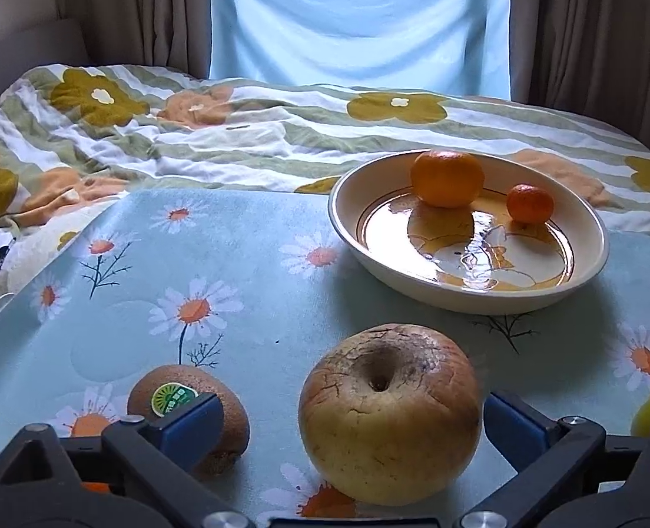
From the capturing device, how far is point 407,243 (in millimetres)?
308

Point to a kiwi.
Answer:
(173, 395)

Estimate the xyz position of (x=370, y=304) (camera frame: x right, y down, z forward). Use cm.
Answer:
(2.8, 2.5, 26.9)

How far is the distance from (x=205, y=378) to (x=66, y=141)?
107.2cm

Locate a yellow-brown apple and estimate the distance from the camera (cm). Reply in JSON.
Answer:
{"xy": [391, 412], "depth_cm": 13.5}

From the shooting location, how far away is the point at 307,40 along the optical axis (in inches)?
58.93

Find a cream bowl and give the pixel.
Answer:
(586, 266)

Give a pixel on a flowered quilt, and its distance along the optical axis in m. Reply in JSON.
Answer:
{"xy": [256, 130], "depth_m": 1.014}

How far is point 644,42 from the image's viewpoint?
1037 millimetres

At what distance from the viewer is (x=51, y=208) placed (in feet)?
2.615

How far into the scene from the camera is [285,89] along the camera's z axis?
1202mm

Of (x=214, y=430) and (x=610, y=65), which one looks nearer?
(x=214, y=430)

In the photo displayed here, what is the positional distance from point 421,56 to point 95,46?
1.259 metres

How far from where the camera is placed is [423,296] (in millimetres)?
243

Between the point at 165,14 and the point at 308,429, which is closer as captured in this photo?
the point at 308,429

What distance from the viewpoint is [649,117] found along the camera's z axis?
3.718 ft

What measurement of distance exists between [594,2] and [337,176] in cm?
112.4

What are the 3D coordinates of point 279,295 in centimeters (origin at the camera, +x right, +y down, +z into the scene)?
(-2.9, 2.0, 28.1)

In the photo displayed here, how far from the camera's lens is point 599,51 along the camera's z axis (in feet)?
3.718

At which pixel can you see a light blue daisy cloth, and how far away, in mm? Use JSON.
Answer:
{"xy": [221, 266], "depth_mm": 309}

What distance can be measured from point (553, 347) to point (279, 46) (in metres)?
1.597

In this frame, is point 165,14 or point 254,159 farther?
point 165,14

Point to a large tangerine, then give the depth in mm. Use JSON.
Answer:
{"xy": [447, 178], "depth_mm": 319}
